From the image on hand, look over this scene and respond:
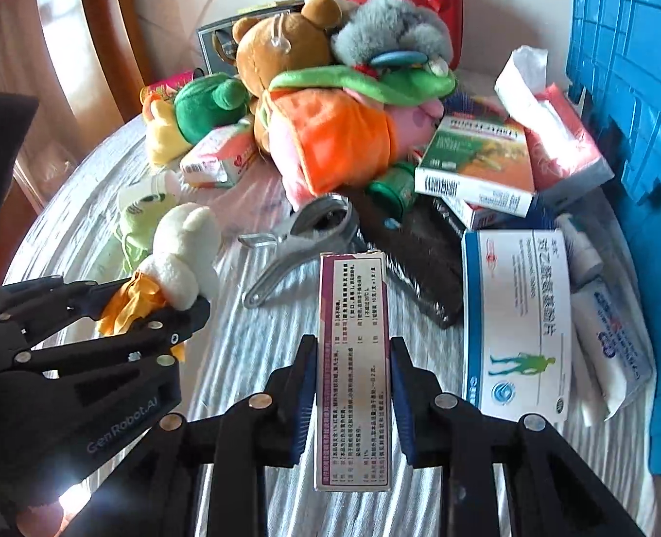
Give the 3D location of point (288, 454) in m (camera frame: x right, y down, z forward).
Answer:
(-0.011, 0.046, 0.063)

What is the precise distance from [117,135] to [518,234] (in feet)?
2.884

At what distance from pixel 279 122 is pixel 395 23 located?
14.6 cm

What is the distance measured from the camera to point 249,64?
0.259 metres

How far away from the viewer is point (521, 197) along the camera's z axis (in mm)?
164

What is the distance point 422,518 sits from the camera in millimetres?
123

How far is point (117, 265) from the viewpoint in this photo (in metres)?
0.280

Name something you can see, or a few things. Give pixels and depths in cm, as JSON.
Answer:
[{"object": "blue-white box", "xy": [516, 324], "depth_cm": 14.5}, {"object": "metal clip", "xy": [297, 241], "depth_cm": 21.7}, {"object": "long pink-and-purple medicine box", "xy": [354, 368], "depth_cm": 10.8}]

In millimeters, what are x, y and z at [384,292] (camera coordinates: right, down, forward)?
(22, 10, 119)

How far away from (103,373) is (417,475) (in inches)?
6.63

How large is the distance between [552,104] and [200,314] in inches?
13.46

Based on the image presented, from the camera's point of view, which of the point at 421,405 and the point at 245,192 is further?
the point at 245,192

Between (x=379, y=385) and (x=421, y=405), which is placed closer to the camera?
(x=421, y=405)

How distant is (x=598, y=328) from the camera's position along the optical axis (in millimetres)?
145

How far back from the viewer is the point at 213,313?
0.748ft

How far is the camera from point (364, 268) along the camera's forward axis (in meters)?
0.124

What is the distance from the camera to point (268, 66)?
0.812 feet

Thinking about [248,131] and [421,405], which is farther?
[248,131]
